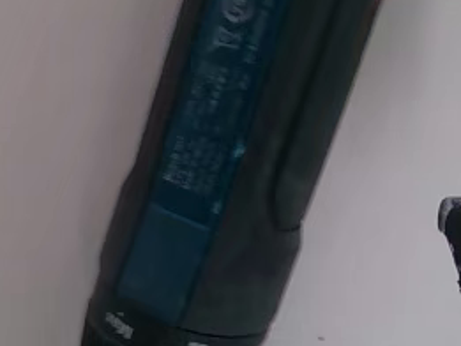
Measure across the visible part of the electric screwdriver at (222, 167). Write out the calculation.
Physical size ≈ 3.3 cm
Edge pixels: (142, 143), (311, 195)
Apparent size = √((311 - 142)² + (195 - 143)²) = 177 px
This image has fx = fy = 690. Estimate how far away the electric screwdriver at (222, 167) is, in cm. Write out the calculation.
Depth = focal length × physical size / apparent size = 690 × 3.3 / 177 = 12.9 cm
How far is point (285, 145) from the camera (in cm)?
12.4
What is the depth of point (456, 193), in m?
0.135
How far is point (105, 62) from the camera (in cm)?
15.0
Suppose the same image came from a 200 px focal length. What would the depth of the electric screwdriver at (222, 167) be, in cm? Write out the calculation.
Depth = focal length × physical size / apparent size = 200 × 3.3 / 177 = 3.7 cm
